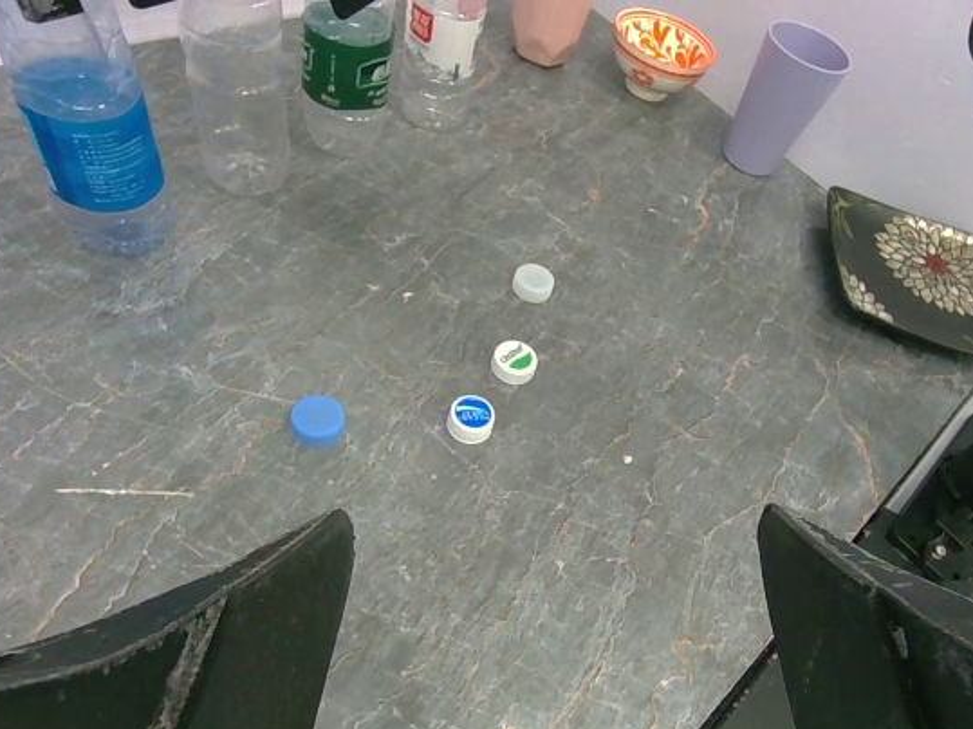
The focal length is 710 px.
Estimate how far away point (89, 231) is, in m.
0.454
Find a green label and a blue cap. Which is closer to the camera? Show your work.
Green label: pixel (345, 76), depth ~ 52.5 cm
Blue cap: pixel (318, 415), depth ~ 43.8 cm
Compare the depths: 43.8 < 52.5
Closer to the camera: blue cap
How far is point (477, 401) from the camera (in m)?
0.471
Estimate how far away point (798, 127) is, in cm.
70.8
